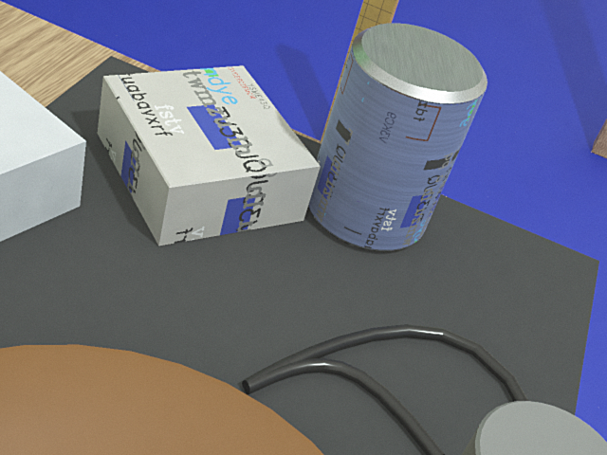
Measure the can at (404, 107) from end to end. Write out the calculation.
Actual size ≈ 12.6 cm
Edges: (358, 247), (430, 31)
Size in the image = √((430 − 358)² + (247 − 31)²) = 228 px
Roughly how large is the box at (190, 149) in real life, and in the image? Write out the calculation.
Actual size ≈ 10.3 cm
Edges: (114, 163), (293, 132)
Size in the image = √((293 − 114)² + (163 − 132)²) = 182 px
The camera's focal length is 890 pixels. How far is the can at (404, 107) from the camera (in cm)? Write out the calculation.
Distance = focal length × actual size ÷ size in the image = 890 × 12.6 ÷ 228 = 49.2 cm
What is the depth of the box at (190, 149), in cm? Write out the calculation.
Distance = focal length × actual size ÷ size in the image = 890 × 10.3 ÷ 182 = 50.4 cm
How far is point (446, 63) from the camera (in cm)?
46.7
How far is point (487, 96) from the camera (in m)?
2.287
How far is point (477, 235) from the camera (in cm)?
54.7
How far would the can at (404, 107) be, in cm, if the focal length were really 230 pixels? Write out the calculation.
Distance = focal length × actual size ÷ size in the image = 230 × 12.6 ÷ 228 = 12.7 cm
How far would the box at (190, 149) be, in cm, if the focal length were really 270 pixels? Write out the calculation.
Distance = focal length × actual size ÷ size in the image = 270 × 10.3 ÷ 182 = 15.3 cm
